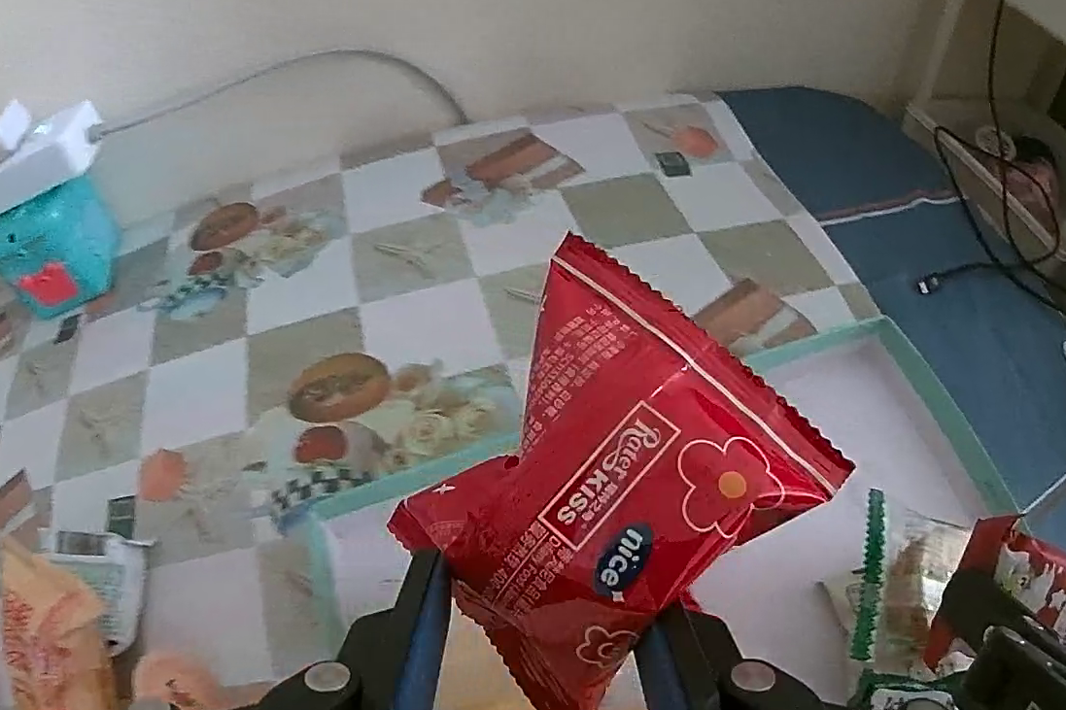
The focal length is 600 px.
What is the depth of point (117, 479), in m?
0.258
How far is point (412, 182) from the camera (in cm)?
36.2
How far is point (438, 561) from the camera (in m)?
0.109
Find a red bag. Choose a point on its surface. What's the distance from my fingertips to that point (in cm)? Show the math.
Where the fingertips would meet: pixel (530, 568), depth ≈ 13.1 cm
Red bag: pixel (633, 465), depth ≈ 9.9 cm
Ahead = object depth - fingertip depth = 9.9 - 13.1 = -3.2 cm
Right of the fingertips ≈ 1.7 cm
Down from the fingertips ≈ -2.6 cm
Straight-line distance = √(ahead² + right² + down²) = √((-3.2)² + 1.7² + (-2.6)²) = 4.5 cm
